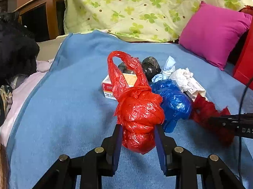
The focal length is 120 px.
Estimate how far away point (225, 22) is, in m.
0.364
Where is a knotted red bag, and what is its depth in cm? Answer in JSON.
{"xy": [139, 117], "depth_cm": 12.0}
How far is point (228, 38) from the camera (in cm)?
36.8
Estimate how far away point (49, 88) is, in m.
0.301
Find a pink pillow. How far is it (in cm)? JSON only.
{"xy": [213, 33], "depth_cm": 41.7}
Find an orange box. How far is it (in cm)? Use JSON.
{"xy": [108, 88], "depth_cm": 26.0}
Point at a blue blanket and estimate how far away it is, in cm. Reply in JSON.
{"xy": [69, 99], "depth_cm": 26.6}
